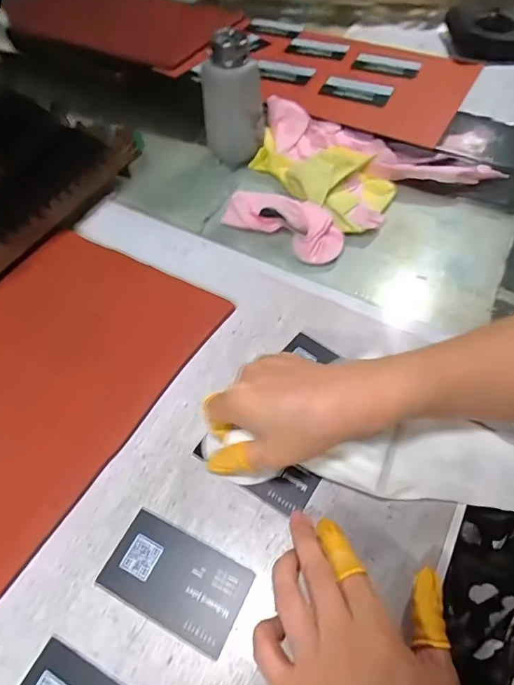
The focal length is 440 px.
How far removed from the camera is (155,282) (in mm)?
411

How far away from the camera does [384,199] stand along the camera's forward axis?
0.490 m

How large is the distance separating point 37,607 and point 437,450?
26.9 cm

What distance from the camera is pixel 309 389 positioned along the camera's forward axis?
0.270 metres

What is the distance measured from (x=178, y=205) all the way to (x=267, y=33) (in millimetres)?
399

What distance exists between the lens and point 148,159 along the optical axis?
54.6cm

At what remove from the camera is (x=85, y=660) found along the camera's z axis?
255 millimetres

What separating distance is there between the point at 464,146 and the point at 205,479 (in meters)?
0.498

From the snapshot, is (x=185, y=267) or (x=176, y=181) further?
(x=176, y=181)

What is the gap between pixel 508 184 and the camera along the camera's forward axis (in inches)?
19.38

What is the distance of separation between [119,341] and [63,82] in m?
0.567

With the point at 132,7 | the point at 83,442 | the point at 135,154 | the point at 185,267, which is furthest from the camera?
the point at 132,7

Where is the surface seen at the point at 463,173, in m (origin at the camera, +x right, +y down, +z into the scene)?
(0.227, -0.186, 0.484)

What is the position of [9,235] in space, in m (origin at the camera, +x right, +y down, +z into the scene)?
(-0.227, -0.098, 0.410)

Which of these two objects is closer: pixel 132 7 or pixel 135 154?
pixel 135 154

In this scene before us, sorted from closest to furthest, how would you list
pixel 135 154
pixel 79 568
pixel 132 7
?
pixel 79 568
pixel 135 154
pixel 132 7

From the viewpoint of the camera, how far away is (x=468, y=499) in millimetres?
294

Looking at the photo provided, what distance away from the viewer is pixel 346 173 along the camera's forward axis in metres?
0.486

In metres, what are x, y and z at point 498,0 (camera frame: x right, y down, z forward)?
(0.363, -0.513, 0.658)

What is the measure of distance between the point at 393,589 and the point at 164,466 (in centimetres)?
16.7

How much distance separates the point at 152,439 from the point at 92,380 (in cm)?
10.8

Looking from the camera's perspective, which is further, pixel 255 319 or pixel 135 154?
pixel 135 154

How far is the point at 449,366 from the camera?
10.85 inches
